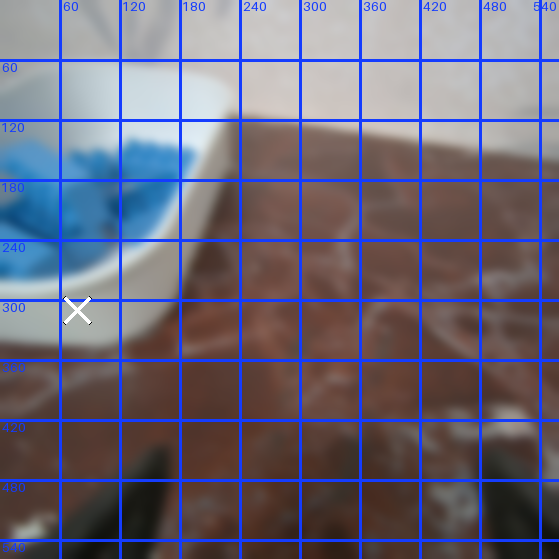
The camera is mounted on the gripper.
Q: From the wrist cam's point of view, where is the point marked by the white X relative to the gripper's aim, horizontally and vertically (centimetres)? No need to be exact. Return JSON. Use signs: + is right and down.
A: {"right_cm": -11, "down_cm": -1}
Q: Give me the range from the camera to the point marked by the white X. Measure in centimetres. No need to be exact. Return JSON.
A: {"answer_cm": 15}
